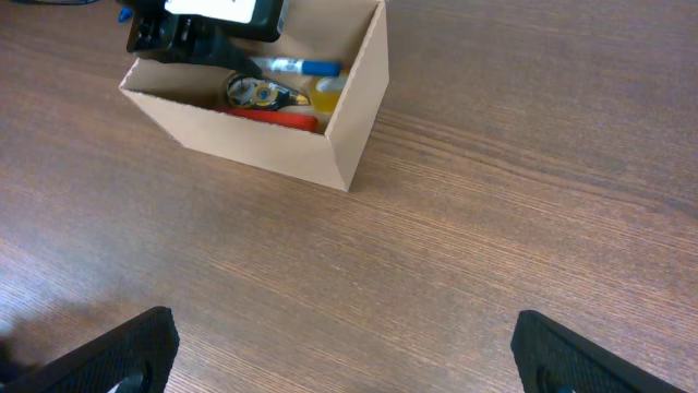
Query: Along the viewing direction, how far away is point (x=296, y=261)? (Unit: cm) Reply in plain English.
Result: In camera coordinates, point (x=296, y=261) has a depth of 32.1 cm.
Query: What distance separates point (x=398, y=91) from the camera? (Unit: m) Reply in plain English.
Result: The distance between the lens and point (x=398, y=91) is 0.373 m.
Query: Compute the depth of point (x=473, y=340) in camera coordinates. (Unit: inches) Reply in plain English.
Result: Looking through the camera, point (x=473, y=340) is about 10.9 in away.
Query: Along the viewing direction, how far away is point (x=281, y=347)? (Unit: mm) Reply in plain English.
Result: Point (x=281, y=347) has a depth from the camera of 296 mm.
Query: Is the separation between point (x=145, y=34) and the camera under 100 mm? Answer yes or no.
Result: no
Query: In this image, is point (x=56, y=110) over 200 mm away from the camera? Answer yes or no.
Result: yes
